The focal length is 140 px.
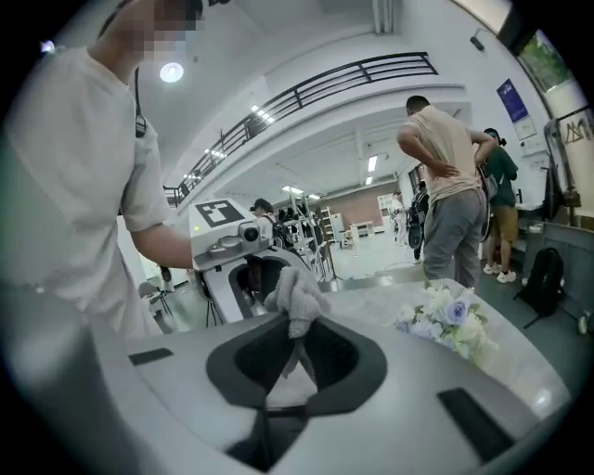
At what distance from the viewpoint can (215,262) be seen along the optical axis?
0.455ft

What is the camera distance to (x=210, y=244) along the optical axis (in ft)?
0.464

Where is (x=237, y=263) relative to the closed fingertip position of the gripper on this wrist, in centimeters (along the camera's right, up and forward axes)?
(-6.3, 2.9, 4.1)

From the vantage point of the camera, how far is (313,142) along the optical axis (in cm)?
213.5

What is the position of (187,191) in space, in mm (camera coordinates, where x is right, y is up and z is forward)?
(-3826, 1722, 3861)

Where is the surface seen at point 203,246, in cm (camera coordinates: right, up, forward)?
(-10.5, -0.5, 13.6)

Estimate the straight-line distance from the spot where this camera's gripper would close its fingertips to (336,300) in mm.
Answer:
423

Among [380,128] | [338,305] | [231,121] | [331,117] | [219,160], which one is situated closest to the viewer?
[338,305]

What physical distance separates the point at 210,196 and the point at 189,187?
1.563m

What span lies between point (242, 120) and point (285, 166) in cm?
152.2

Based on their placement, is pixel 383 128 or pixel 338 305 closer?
pixel 338 305

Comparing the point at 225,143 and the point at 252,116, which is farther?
the point at 225,143

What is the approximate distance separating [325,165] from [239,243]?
427.2cm

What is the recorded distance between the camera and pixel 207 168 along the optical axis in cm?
335.4

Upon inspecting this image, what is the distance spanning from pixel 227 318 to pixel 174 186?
6287 millimetres

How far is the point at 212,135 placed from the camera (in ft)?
9.040

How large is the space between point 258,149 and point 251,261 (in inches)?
111.65

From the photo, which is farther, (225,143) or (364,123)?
(225,143)

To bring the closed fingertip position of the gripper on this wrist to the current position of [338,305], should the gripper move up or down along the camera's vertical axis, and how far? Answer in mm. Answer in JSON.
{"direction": "down", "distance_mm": 161}

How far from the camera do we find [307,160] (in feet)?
10.601

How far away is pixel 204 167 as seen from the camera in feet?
11.157

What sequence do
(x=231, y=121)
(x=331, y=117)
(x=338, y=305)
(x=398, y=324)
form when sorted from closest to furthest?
(x=398, y=324), (x=338, y=305), (x=331, y=117), (x=231, y=121)

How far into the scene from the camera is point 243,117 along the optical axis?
96.09 inches

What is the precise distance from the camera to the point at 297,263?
0.171 meters

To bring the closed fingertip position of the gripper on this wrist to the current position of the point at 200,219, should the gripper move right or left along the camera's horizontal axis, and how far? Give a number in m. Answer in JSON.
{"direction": "left", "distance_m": 0.109}

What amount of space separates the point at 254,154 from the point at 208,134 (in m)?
1.897

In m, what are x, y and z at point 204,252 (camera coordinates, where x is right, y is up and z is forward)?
(-0.106, -0.012, 0.140)
